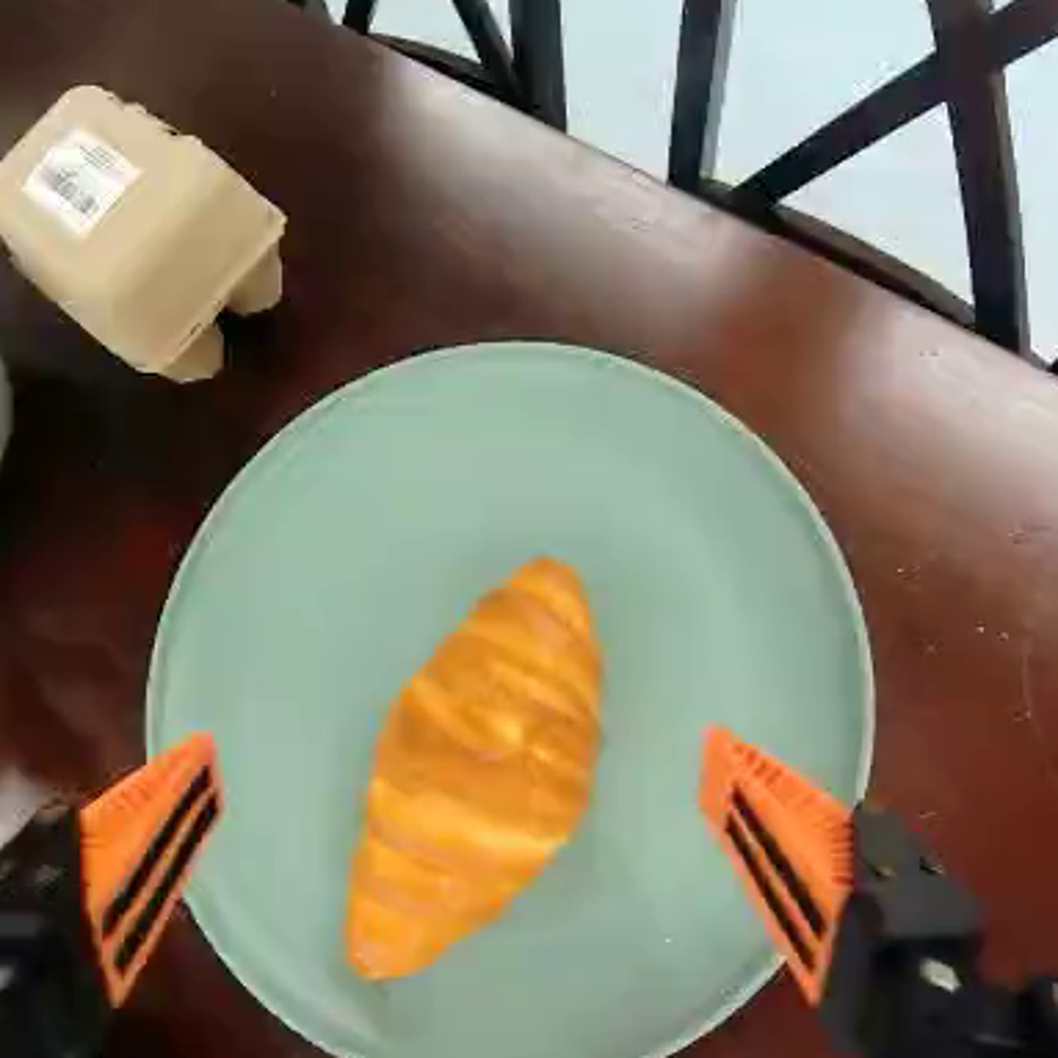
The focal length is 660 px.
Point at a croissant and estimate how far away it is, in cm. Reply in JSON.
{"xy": [482, 769], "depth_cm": 19.0}
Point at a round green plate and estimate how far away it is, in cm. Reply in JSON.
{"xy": [725, 598], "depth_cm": 22.1}
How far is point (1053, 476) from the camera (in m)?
0.210
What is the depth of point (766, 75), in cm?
116.3
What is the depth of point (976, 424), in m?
0.220
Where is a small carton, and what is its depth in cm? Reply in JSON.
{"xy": [136, 233], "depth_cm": 26.7}
